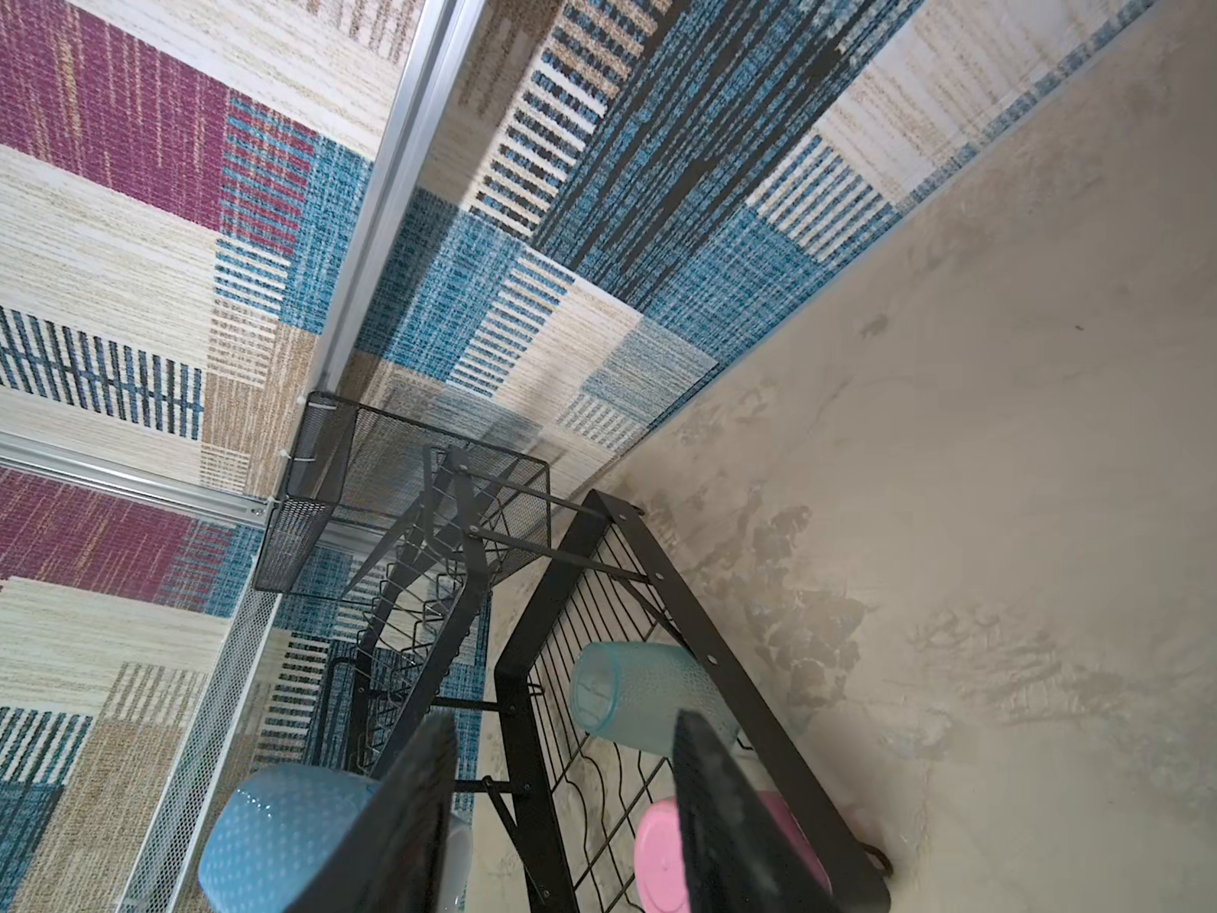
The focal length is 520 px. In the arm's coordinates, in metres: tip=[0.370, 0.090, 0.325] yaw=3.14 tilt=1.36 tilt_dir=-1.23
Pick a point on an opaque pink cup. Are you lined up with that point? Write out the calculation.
Opaque pink cup: at (660, 840)
Going straight down, the gripper lands at: (1191, 856)
Gap right in the image ≈ -0.194 m
Gap up in the image ≈ 0.013 m
Image right, in the arm's axes = (cos(yaw), sin(yaw)) = (cos(3.14), sin(3.14)) = (-1.000, 0.002)
Image up, in the arm's axes = (-sin(yaw), cos(yaw)) = (-0.002, -1.000)
Move = gap right · image right + gap up · image up = -0.194 · (-1.000, 0.002) + 0.013 · (-0.002, -1.000) = (0.194, -0.013) m
Target = tip + move = (0.370, 0.090) + (0.194, -0.013) = (0.564, 0.077) m
Distance to move = √(0.194² + (-0.013)²) = 0.194 m
Lined up (within 0.02 m)? 0.194 ≥ 0.02, so no
